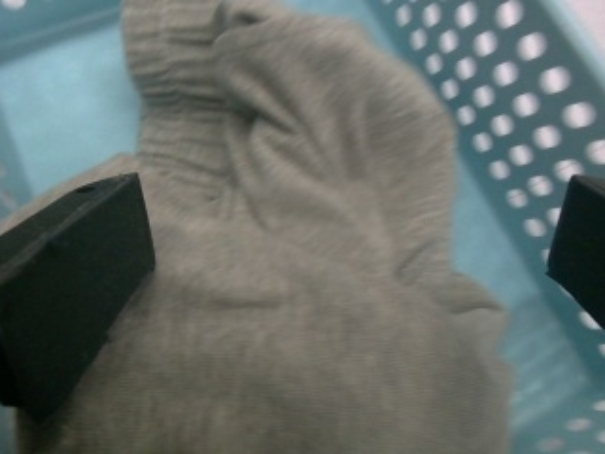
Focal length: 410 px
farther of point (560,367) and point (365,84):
point (560,367)
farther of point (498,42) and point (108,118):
point (108,118)
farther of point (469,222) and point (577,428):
point (469,222)
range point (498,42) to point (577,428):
15.4 cm
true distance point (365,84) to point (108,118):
12.5 cm
